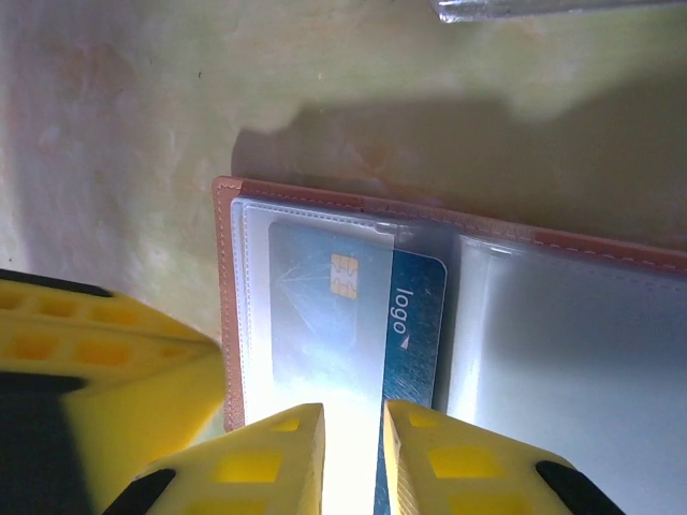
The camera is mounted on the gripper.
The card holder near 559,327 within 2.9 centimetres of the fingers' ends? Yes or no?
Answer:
No
